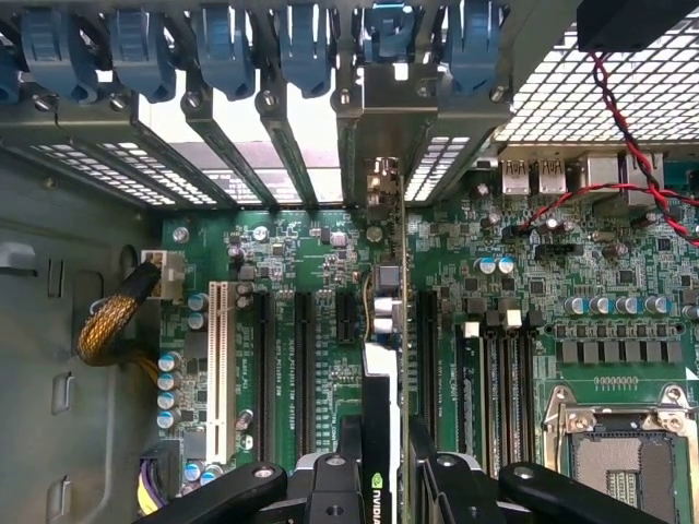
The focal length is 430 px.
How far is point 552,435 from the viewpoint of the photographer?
21.1 cm

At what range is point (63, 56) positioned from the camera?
0.332 ft

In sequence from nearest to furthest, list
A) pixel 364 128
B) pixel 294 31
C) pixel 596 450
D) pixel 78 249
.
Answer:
pixel 294 31 < pixel 364 128 < pixel 78 249 < pixel 596 450

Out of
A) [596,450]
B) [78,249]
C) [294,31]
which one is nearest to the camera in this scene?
[294,31]

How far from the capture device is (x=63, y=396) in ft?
0.520

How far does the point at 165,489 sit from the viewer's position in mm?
194

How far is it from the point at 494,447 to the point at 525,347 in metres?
0.052

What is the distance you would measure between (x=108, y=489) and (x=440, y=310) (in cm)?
17.1

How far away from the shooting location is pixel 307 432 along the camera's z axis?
21.3 centimetres

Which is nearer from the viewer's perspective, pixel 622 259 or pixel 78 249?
pixel 78 249

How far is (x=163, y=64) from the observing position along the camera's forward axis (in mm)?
106

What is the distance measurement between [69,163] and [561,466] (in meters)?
0.249

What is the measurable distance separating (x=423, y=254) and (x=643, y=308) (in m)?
0.115

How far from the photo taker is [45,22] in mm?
98

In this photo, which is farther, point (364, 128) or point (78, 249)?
point (78, 249)

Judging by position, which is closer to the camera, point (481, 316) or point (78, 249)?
point (78, 249)

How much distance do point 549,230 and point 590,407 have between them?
0.090m

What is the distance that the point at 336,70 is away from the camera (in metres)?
0.113

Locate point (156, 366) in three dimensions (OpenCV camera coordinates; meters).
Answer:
(-0.097, 0.050, 0.215)

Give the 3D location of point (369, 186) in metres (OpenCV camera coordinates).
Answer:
(0.008, -0.032, 0.171)

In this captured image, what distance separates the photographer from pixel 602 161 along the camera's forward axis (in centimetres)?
19.5

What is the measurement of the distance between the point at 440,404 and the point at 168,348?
0.459 ft

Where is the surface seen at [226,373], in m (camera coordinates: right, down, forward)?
(-0.059, 0.052, 0.208)
